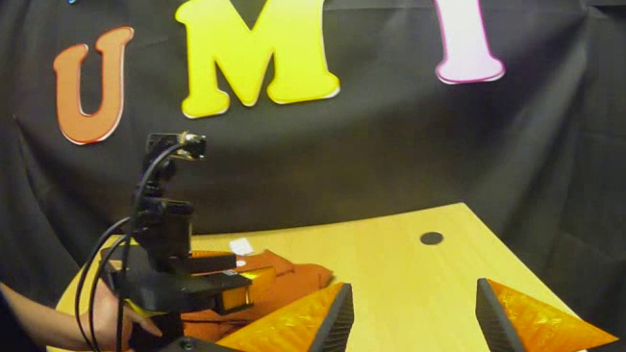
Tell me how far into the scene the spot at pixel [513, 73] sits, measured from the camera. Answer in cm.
~58.4 cm
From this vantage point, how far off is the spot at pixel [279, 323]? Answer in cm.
~11.5 cm
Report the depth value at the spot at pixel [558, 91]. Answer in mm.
~579 mm
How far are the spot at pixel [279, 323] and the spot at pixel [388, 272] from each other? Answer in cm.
~49.4 cm
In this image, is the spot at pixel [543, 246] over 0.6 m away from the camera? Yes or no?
yes
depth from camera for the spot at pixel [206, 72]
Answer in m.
~0.626 m
